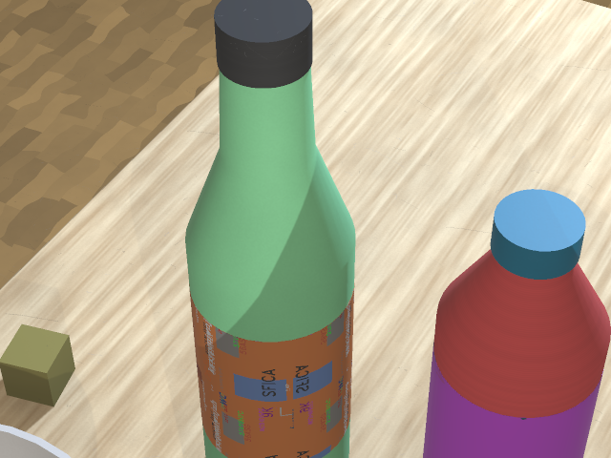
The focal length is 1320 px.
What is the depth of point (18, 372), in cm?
57.3
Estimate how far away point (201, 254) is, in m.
0.45
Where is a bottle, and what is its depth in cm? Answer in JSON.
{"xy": [519, 341], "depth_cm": 44.1}
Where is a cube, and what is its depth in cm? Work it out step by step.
Position in the image: (37, 364)
Edges: (28, 400), (46, 330)
Size in pixels = √((46 − 28)² + (400 − 330)²) = 72 px
Actual size ≈ 3.2 cm
Distance from the camera = focal length × actual size / size in pixels = 1320 × 3.2 / 72 = 58.7 cm
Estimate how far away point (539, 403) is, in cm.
45.0
